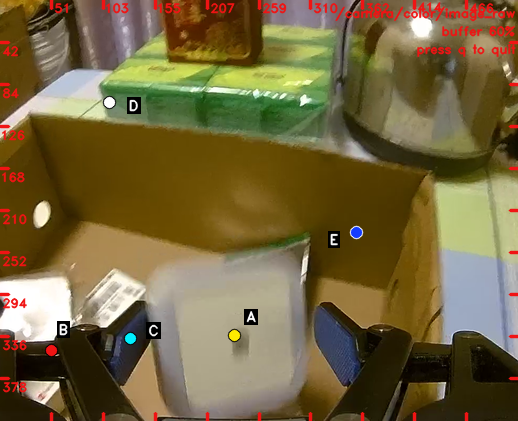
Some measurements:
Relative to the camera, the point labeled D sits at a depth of 17.0 inches.
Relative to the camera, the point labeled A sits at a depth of 5.4 inches.
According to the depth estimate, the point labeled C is 4.3 inches from the camera.
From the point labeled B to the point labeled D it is 16.0 inches.
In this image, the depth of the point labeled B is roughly 3.2 inches.
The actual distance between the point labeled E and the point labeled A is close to 6.9 inches.
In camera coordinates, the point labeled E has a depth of 11.4 inches.
